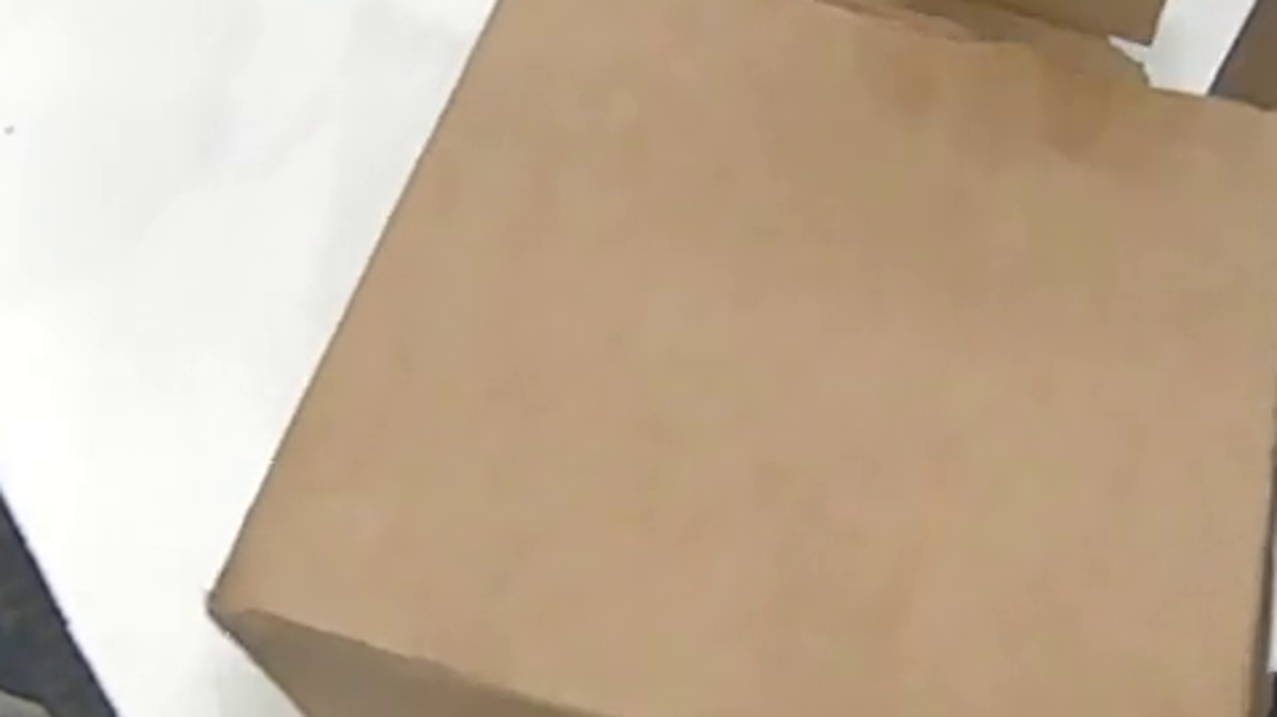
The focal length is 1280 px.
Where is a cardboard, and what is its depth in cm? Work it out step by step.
Pixel: (769, 491)
Endpoints: (374, 259), (1273, 519)
Size in pixels = sqrt((1273 - 374)^2 + (519 - 259)^2) = 936 px
True size ≈ 7.9 cm
Depth = focal length * true size / size in pixels = 1280 * 7.9 / 936 = 10.8 cm
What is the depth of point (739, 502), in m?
0.098
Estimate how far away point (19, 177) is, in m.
0.211
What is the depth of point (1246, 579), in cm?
10.3
